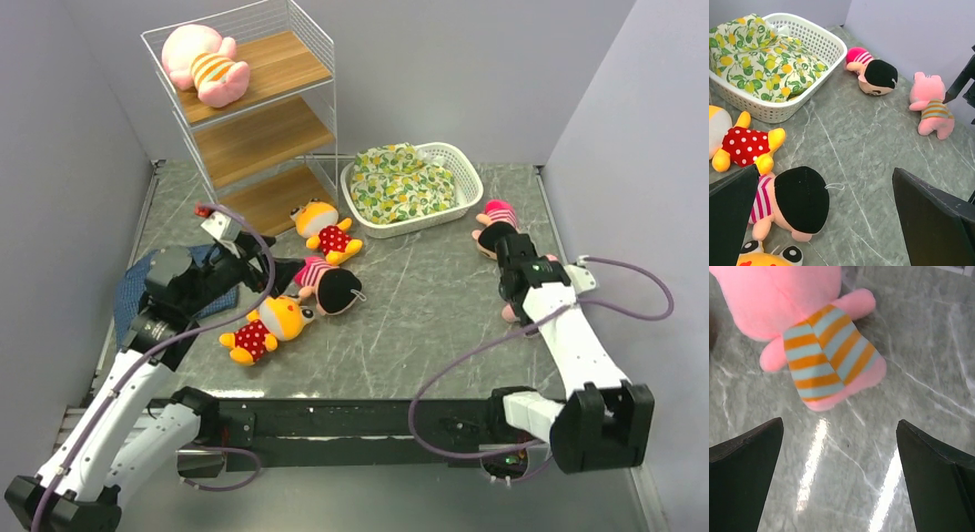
Input: need to line the fingers up with the orange-yellow animal at (713,139), which way, left or right?
Output: Left.
Input: What's the approach distance from the fingertips to the orange-yellow animal at (713,139)?
Output: 17.5 cm.
